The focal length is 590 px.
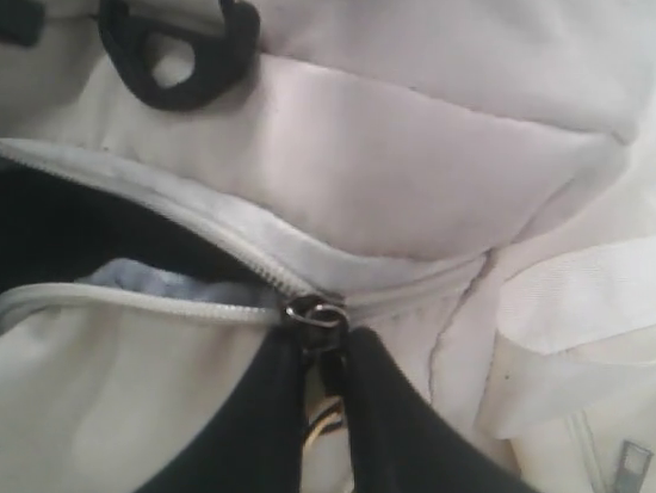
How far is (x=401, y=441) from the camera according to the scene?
0.08 metres

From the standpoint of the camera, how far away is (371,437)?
0.273ft

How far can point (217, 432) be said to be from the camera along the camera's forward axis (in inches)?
3.23

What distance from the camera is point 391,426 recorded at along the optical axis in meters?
0.08

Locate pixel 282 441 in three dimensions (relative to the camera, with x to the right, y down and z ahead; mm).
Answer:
(-7, 28, 85)

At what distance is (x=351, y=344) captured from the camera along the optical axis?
11.1 centimetres

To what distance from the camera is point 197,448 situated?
0.08 m

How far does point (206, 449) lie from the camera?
78mm

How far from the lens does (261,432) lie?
8.2 cm

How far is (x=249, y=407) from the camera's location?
8.9cm
